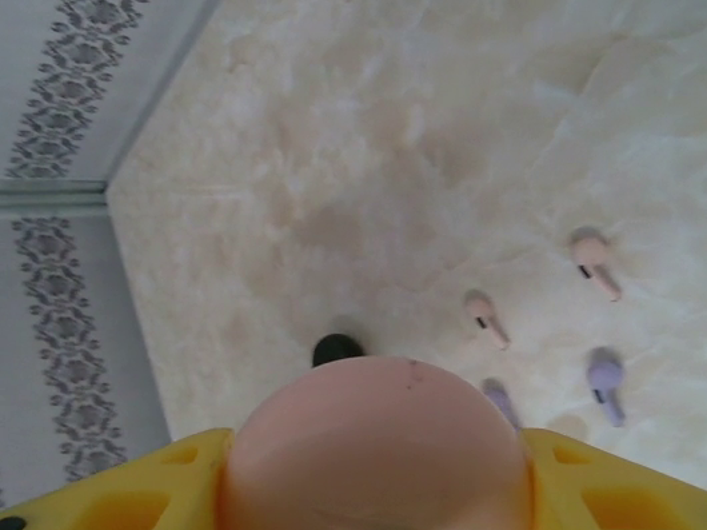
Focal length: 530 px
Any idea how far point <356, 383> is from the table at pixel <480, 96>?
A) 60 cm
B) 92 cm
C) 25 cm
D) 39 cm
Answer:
C) 25 cm
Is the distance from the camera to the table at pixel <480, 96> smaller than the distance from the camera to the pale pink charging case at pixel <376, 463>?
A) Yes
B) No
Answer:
B) No
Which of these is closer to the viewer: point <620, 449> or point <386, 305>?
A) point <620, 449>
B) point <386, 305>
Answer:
A) point <620, 449>
